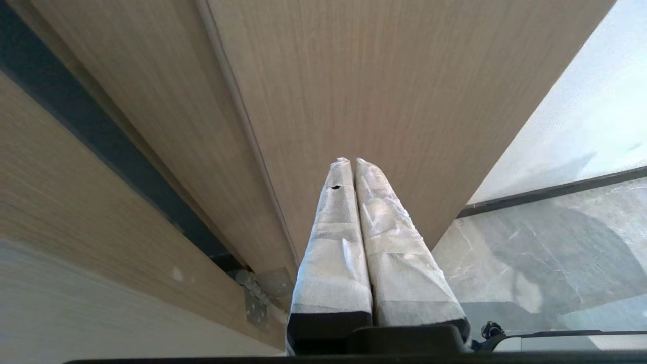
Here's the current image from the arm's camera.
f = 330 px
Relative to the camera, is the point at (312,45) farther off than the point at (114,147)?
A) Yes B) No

B

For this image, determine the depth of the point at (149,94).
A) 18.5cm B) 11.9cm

A

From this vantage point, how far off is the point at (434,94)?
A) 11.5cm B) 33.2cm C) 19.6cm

C

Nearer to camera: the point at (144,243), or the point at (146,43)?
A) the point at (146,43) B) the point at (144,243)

A

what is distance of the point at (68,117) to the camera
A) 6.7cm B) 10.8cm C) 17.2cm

C

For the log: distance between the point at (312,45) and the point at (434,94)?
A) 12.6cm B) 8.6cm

B

